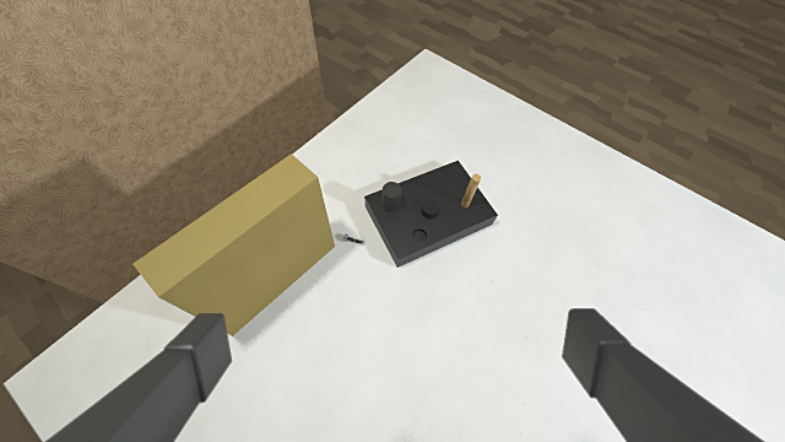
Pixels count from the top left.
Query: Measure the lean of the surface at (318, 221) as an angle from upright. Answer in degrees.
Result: 0°.
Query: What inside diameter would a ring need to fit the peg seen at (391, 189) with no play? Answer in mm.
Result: 22 mm.
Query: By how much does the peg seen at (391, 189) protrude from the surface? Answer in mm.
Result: 31 mm.
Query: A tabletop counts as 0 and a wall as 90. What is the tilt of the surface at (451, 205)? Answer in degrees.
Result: 0°.
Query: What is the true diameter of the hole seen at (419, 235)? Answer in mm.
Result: 17 mm.
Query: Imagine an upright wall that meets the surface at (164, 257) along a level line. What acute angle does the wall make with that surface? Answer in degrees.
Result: 90°.
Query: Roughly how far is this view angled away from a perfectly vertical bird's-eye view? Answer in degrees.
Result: 29°.
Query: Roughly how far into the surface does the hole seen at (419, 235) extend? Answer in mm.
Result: 6 mm.
